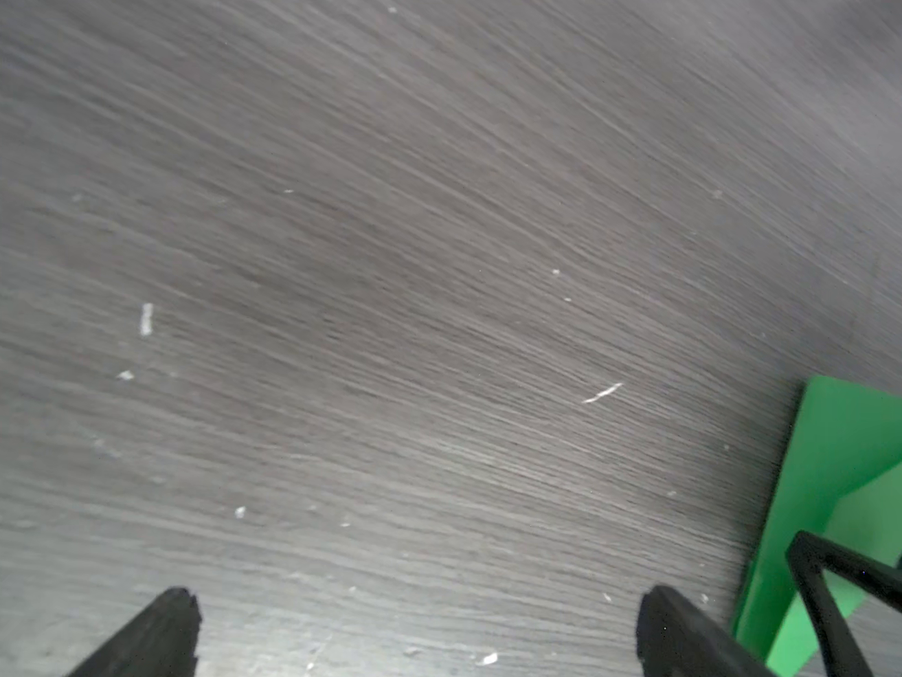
is the gripper right of the green paper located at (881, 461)
Return a boolean. Answer: False
If the end effector travels 8.2 cm straight along where it's pointed, does it stop short of the green paper? Return a boolean. Answer: True
